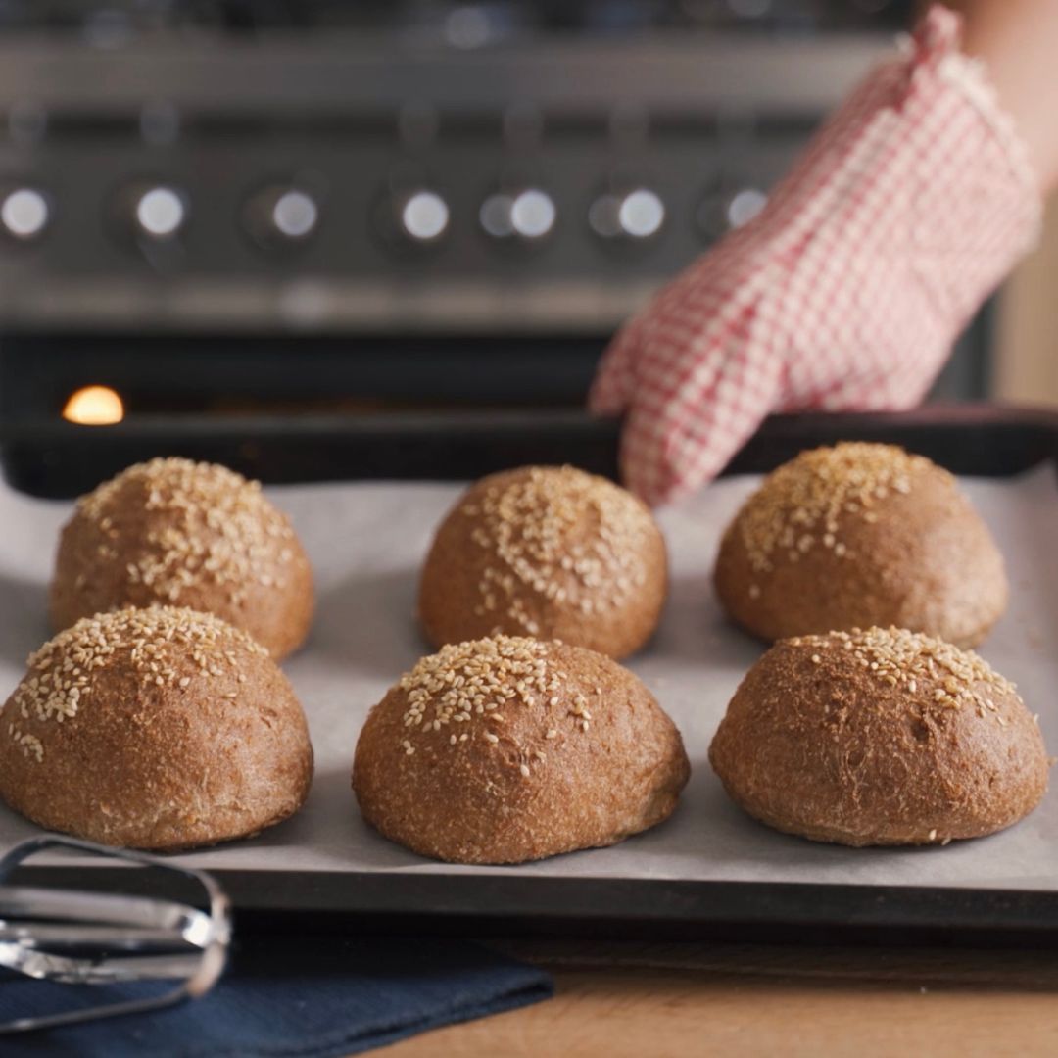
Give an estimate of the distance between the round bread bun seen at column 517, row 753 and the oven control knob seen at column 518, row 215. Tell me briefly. Somewhere around 62.7 centimetres.
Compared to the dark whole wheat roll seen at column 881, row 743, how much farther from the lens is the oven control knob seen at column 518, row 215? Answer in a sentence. The oven control knob seen at column 518, row 215 is farther by 58.1 centimetres.
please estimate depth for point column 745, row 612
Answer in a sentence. The depth is 88.3 centimetres.
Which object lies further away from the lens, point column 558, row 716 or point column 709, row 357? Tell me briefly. Looks like point column 709, row 357.
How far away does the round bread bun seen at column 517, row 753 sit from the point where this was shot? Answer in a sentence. It's about 73.0 centimetres away.
